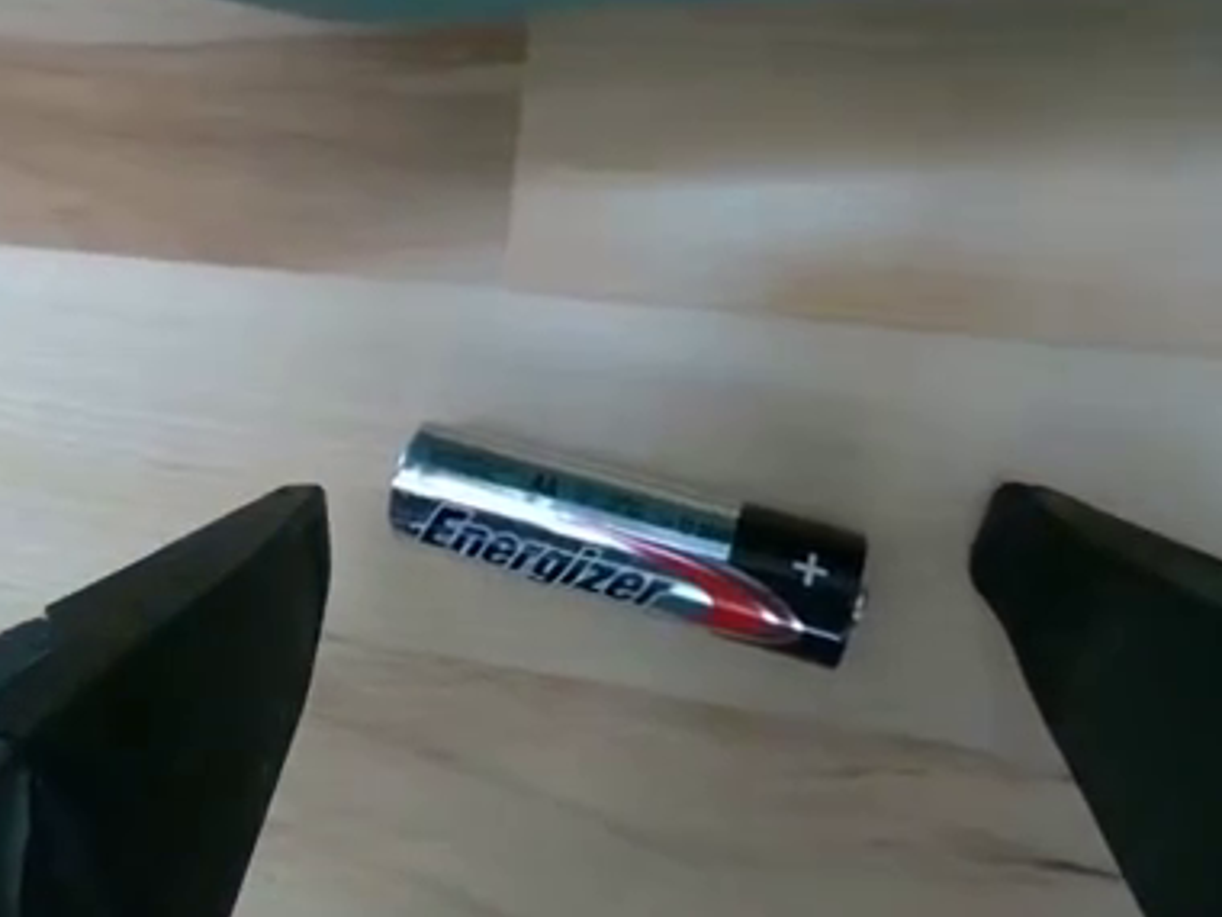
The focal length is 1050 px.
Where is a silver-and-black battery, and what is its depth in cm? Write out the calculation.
Position in the image: (728, 564)
Opposite edges: (396, 470), (862, 606)
Apparent size = sqrt((862 - 396)^2 + (606 - 470)^2) = 485 px
Real size: about 4.7 cm
Depth = focal length * real size / apparent size = 1050 * 4.7 / 485 = 10.2 cm
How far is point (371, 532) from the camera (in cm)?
11.1
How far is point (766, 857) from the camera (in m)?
0.106
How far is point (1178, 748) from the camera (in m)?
0.081
